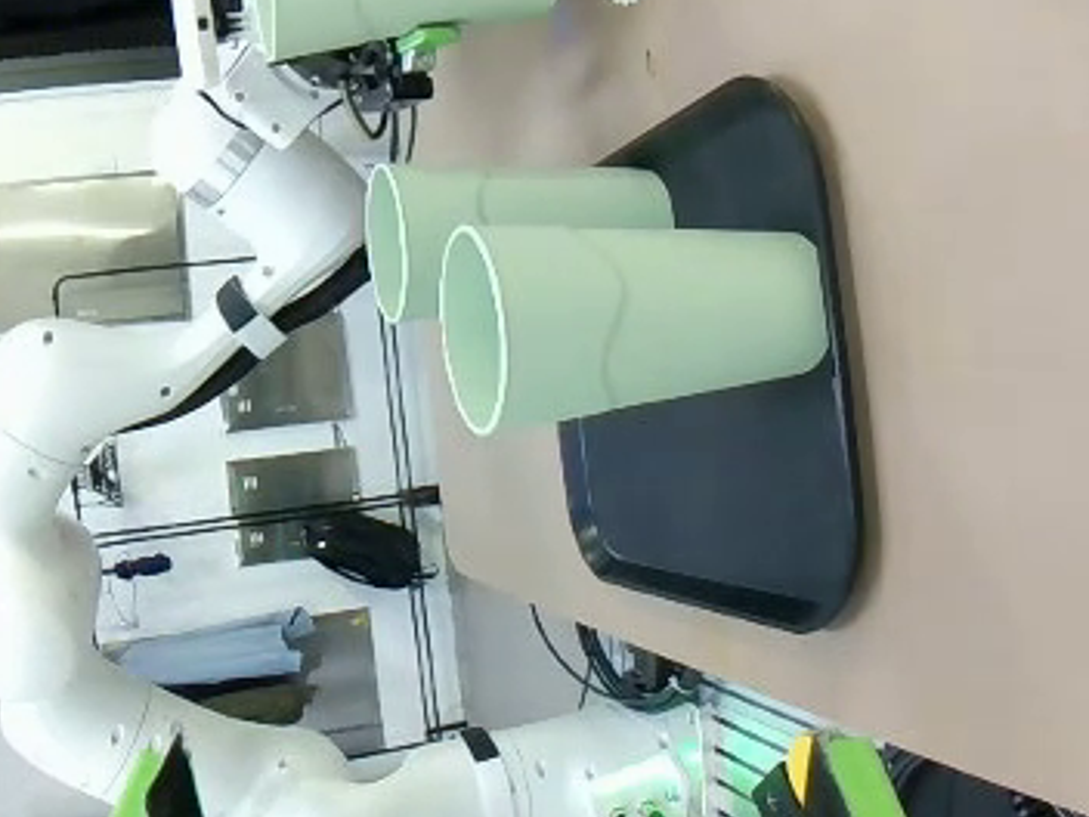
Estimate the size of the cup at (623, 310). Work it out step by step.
Actual span ≈ 16.8 cm
Edges: (442, 335), (816, 284)
Apparent span = sqrt((816 - 442)^2 + (335 - 284)^2) = 377 px
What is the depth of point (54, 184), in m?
4.126
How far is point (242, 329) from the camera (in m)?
0.832
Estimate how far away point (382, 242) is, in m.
0.614
